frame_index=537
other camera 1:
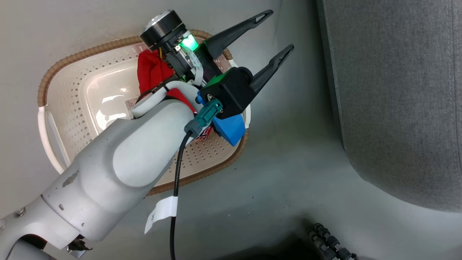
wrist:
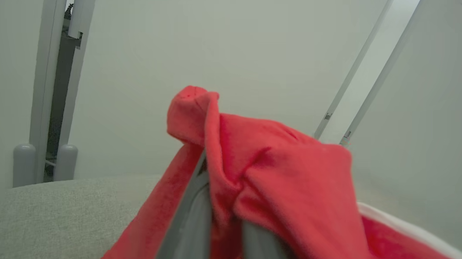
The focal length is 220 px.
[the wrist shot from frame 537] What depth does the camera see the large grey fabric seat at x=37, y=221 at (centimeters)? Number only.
20.1
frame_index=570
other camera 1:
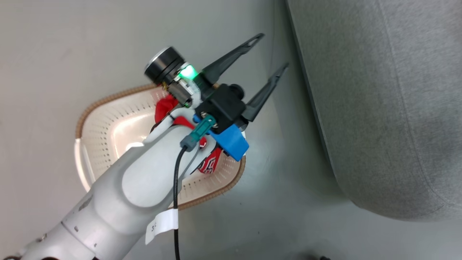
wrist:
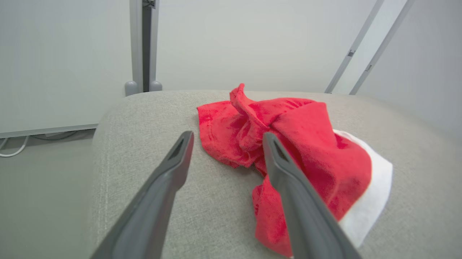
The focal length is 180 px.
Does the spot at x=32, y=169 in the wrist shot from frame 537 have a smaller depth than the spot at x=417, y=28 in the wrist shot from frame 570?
Yes
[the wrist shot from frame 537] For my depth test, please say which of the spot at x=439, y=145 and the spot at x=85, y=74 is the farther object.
spot at x=439, y=145
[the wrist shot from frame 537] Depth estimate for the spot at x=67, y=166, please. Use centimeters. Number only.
51.7
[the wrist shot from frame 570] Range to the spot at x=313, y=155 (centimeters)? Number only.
12.5
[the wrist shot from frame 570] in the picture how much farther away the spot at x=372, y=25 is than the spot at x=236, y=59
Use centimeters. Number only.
16.9
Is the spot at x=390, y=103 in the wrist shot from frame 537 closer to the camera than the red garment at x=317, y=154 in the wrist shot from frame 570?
No
